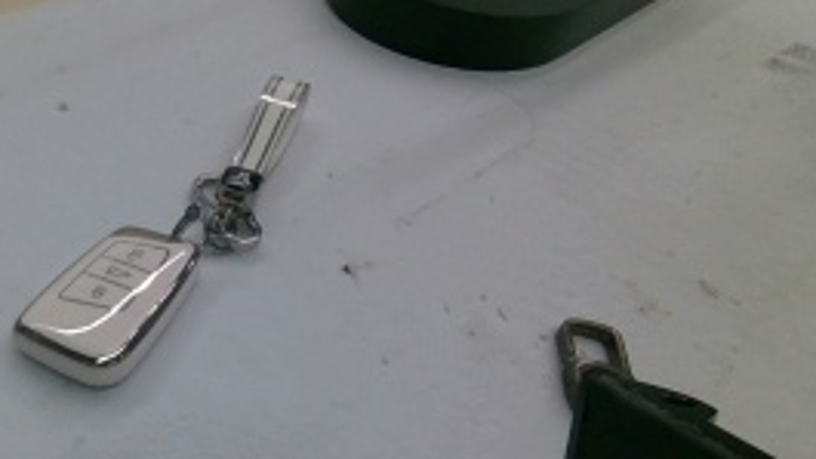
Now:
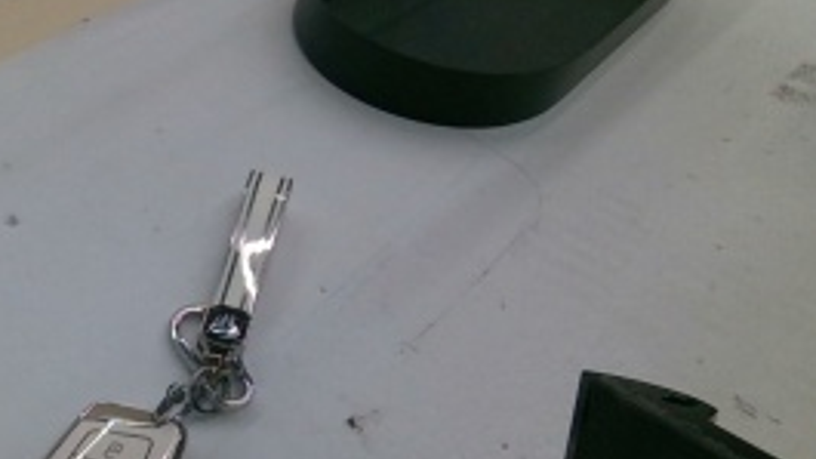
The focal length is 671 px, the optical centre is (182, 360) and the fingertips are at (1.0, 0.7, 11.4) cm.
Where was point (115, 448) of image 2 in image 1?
[137, 253]
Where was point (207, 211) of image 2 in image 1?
[232, 112]
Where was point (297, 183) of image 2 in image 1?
[313, 88]
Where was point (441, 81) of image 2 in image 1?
[449, 22]
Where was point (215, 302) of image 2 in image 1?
[233, 164]
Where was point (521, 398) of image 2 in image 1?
[502, 266]
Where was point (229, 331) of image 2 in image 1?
[244, 183]
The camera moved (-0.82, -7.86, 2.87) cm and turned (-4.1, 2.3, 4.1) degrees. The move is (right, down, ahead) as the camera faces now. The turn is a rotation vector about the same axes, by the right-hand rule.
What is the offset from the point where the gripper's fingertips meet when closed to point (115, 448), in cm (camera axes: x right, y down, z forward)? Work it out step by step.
In image 1: (137, 253)
Lens distortion: small
Corrected for the turn = (137, 253) rotated by (4.1, -2.3, -4.1) degrees = (100, 207)
Disparity in y = 207 − 448 = -241 px
Pixels from centre = 207 − 360 = -153 px
Depth = (focal length × move down − pixels from centre × move ahead) / disparity = (671 × (-7.86) − (-153) × 2.87) / (-241) = (-5274.06 − (-439.11)) / (-241) = -4834.95 / (-241) = 20.1 cm
Right of the camera = (x − centre x) × depth / focal length = (115 − 182) × 20.1 / 671 = -2.0 cm
Down from the camera = (y − centre y) × depth / focal length = (448 − 360) × 20.1 / 671 = 2.6 cm
From the fingertips = (right, down, depth) − fingertips = (-2.0, 2.6, 20.1) − (1.0, 0.7, 11.4) = (-3.0, 1.9, 8.7) cm
If I closed now, would that point be between the fingertips? no
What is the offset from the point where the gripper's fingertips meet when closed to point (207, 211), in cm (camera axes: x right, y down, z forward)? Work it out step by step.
In image 1: (232, 112)
Lens distortion: small
Corrected for the turn = (232, 112) rotated by (4.1, -2.3, -4.1) degrees = (186, 54)
Disparity in y = 54 − 211 = -157 px
Pixels from centre = 54 − 360 = -306 px
Depth = (focal length × move down − pixels from centre × move ahead) / disparity = (671 × (-7.86) − (-306) × 2.87) / (-157) = (-5274.06 − (-878.22)) / (-157) = -4395.84 / (-157) = 28.0 cm
Right of the camera = (x − centre x) × depth / focal length = (207 − 182) × 28.0 / 671 = 1.0 cm
Down from the camera = (y − centre y) × depth / focal length = (211 − 360) × 28.0 / 671 = -6.2 cm
From the fingertips = (right, down, depth) − fingertips = (1.0, -6.2, 28.0) − (1.0, 0.7, 11.4) = (0.0, -6.9, 16.6) cm
If I closed now, would that point be between the fingertips? no
